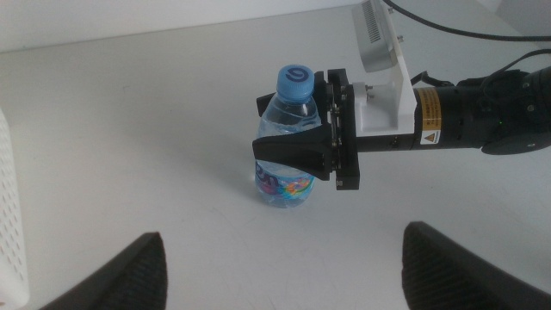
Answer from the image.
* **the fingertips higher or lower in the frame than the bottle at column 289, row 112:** lower
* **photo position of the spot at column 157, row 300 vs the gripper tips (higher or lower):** lower
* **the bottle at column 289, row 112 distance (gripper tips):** 0.219 meters
